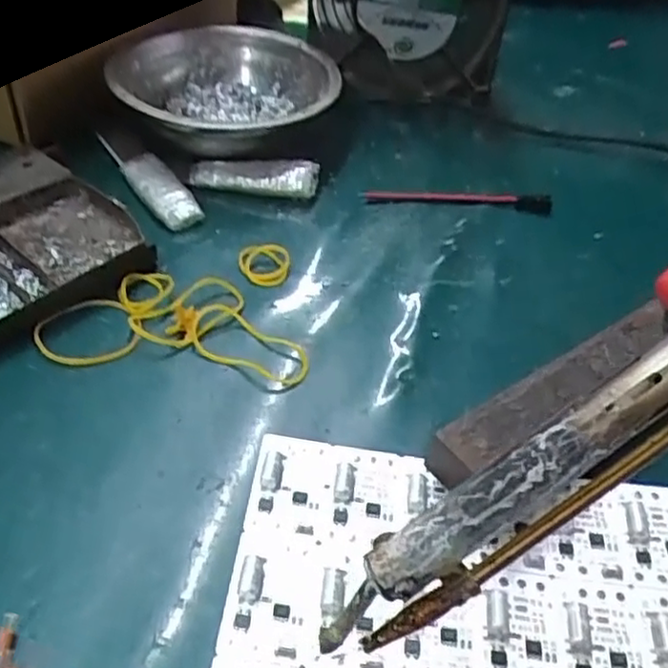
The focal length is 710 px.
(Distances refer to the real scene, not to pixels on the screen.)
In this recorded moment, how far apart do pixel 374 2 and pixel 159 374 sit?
0.266 metres

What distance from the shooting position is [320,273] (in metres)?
0.327

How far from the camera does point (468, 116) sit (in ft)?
1.465

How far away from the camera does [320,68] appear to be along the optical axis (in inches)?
16.57

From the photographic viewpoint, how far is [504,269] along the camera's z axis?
0.340m

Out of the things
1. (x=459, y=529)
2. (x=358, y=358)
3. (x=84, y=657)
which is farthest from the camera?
(x=358, y=358)

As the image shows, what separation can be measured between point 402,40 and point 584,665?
0.357 metres

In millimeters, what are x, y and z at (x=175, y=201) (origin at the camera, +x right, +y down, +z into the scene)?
(-79, -65, 350)

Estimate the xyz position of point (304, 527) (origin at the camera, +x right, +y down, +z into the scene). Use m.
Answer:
(-0.010, 0.064, 0.234)

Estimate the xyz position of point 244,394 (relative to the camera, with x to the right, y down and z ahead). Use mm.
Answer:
(-35, 24, 278)

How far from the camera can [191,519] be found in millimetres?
235

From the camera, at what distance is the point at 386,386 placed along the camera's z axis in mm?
284

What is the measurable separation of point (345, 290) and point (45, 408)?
13.7cm

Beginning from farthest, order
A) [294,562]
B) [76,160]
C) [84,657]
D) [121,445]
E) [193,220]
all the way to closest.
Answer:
[76,160]
[193,220]
[121,445]
[294,562]
[84,657]

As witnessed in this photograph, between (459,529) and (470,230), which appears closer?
(459,529)

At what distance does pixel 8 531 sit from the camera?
226 mm

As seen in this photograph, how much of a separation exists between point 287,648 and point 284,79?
1.124 feet

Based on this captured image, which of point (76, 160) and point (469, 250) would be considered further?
point (76, 160)

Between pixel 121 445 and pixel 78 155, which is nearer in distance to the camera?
pixel 121 445

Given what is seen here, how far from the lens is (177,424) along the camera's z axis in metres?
0.264

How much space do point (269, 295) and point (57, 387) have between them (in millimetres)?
98

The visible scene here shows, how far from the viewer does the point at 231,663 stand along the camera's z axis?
20.1cm

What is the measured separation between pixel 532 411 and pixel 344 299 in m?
0.106
